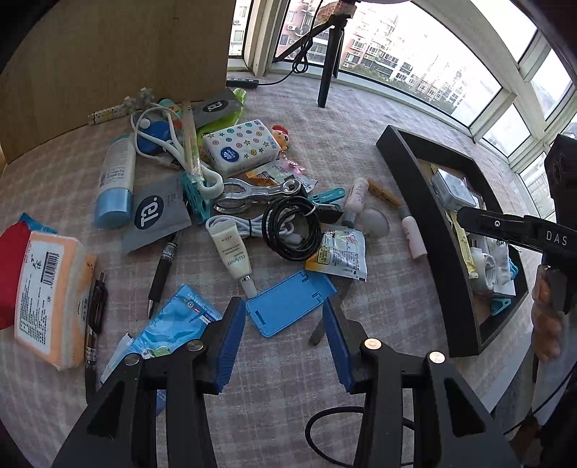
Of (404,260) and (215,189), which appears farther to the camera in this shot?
(404,260)

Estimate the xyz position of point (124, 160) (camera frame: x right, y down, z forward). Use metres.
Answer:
(-0.168, -0.089, 0.176)

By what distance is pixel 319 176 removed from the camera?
25.1 centimetres

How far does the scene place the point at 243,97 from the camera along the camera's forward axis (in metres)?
0.266

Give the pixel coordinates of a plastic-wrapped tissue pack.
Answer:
(47, 288)

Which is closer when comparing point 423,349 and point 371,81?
point 423,349

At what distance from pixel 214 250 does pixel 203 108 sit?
196 mm

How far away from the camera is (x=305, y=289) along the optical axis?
0.186 m

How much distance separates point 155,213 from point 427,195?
31.1 centimetres

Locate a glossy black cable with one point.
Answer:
(292, 230)

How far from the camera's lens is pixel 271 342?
16.6 centimetres

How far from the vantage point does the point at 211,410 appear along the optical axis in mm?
131

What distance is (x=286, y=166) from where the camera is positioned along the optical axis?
0.240m

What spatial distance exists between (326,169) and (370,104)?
285 millimetres

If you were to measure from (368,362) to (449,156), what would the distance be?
0.478 metres

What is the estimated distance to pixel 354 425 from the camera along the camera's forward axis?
0.475 ft

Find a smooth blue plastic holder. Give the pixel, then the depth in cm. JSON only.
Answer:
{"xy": [289, 306], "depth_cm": 17.8}

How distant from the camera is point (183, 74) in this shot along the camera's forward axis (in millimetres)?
218

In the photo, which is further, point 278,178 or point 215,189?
point 278,178

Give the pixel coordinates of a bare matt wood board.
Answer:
(108, 61)

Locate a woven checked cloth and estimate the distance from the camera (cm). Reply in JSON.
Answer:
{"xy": [361, 119], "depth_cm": 34.3}

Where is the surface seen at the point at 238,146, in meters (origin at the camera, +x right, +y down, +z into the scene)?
(-0.046, -0.100, 0.207)
